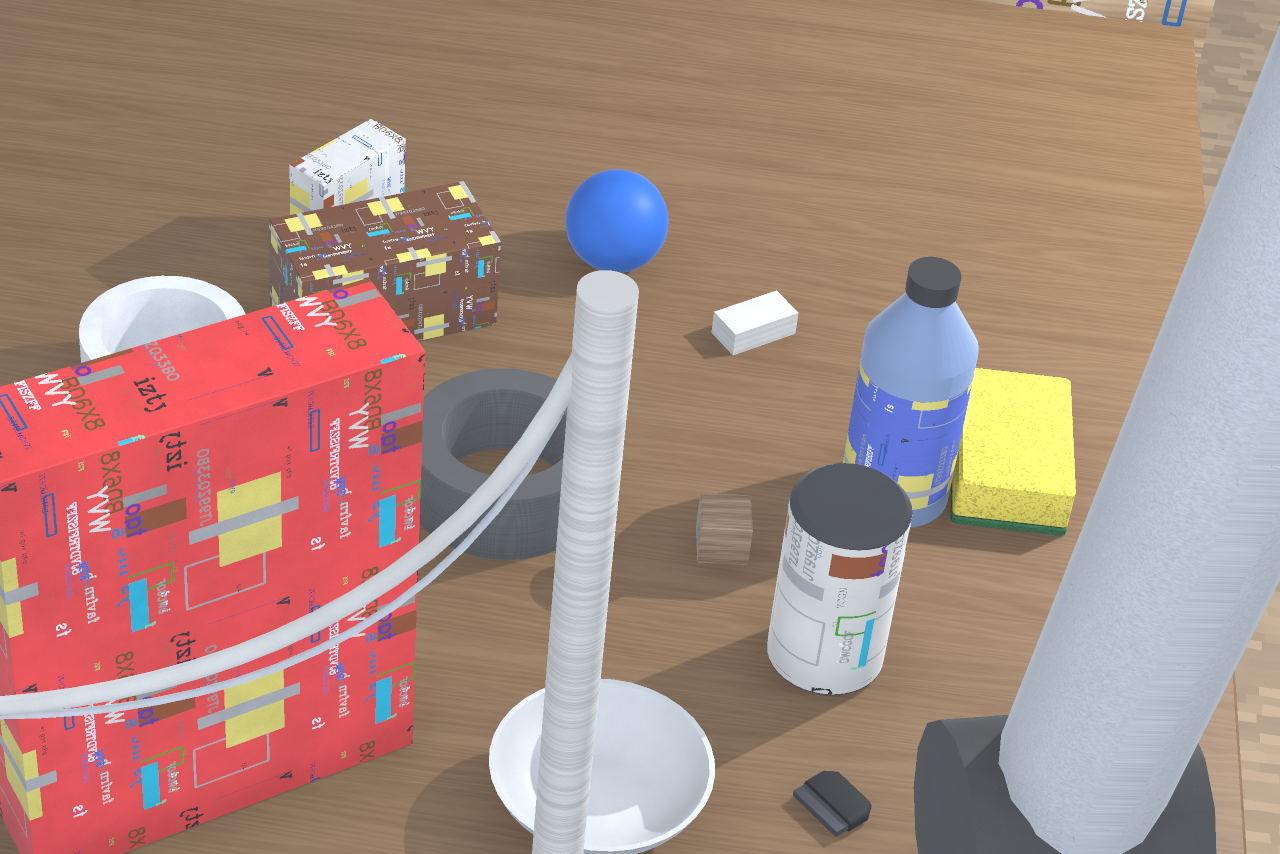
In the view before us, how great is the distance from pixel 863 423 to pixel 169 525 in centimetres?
47.7

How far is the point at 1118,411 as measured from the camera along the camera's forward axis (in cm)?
172.7

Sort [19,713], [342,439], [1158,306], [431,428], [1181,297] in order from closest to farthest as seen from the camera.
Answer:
[1181,297], [19,713], [342,439], [431,428], [1158,306]

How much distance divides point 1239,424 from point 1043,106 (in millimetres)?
997

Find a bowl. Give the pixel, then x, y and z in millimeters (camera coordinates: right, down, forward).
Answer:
(629,772), at (-6, 185, 1470)

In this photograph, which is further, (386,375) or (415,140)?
(415,140)

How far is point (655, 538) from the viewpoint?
1.61m

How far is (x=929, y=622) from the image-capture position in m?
1.58

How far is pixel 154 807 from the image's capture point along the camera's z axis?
139.8 centimetres

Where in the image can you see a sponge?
(1016, 454)

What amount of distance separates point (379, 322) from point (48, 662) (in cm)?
22.3

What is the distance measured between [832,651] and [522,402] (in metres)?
0.26

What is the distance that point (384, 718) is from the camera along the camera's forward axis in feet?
4.76

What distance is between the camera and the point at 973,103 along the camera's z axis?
1965mm

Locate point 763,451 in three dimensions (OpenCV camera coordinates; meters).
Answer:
(0.075, 0.015, 1.674)

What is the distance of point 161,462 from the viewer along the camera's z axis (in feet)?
4.09

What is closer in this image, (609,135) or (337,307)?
(337,307)

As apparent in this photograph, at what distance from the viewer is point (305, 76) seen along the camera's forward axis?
1.93m

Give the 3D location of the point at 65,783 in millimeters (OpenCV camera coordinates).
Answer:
(-282, 175, 1351)
